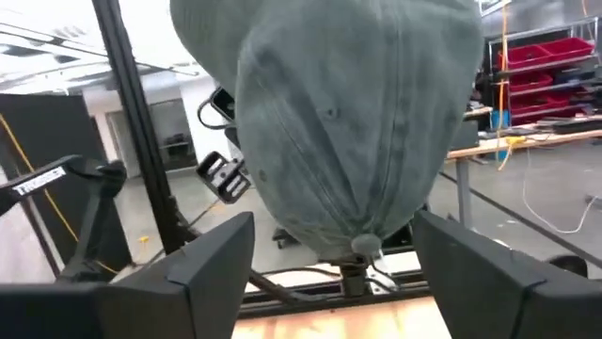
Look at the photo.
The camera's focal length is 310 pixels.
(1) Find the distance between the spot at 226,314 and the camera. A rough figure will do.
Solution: 8 cm
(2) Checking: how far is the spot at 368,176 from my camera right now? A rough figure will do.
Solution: 10 cm
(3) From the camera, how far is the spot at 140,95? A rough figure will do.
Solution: 56 cm
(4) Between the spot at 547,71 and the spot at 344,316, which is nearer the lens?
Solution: the spot at 344,316
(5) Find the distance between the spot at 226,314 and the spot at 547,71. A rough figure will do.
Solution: 528 cm
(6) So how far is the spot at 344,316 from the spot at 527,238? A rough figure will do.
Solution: 228 cm
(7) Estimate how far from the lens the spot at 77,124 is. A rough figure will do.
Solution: 238 cm
